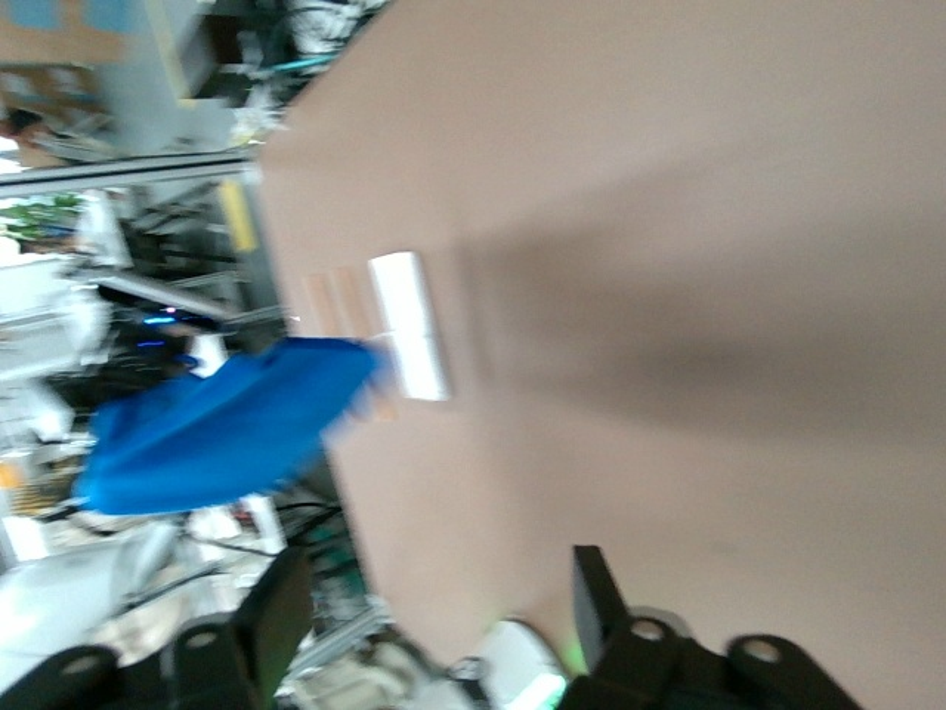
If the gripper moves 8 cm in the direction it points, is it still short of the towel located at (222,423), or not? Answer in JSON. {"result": true}
